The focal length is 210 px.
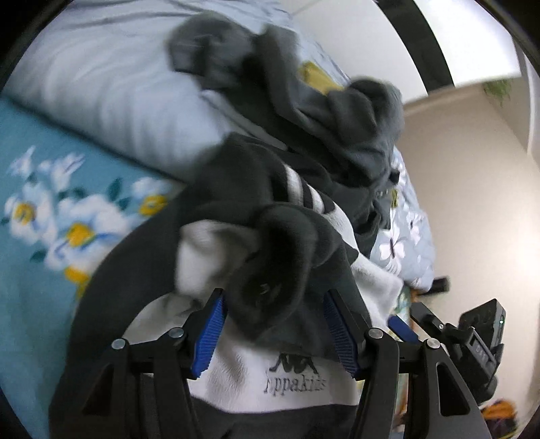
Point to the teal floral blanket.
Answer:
(30, 270)

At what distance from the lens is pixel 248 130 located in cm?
18.1

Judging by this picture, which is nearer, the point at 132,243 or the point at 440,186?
the point at 132,243

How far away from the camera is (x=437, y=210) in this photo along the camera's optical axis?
1593mm

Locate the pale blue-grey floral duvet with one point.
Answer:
[101,84]

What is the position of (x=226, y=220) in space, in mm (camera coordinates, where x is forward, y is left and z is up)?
(115, 26, 9)

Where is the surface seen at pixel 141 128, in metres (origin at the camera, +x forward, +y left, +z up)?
(0.120, 0.101, 0.084)

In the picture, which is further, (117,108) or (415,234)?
(415,234)

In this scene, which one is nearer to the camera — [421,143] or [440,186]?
[440,186]

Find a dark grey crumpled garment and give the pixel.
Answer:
(304, 84)

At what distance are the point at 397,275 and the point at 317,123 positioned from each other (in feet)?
1.629

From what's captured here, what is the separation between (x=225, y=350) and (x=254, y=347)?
0.025 metres

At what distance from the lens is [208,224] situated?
114 mm

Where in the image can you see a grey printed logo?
(294,371)

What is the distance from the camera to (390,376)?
0.049 meters

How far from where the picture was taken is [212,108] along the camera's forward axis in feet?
0.517

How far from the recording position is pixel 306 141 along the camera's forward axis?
201 mm

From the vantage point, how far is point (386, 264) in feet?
1.358

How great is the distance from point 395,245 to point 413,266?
0.195m

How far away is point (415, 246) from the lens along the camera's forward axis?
645mm

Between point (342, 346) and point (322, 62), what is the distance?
2.711 ft
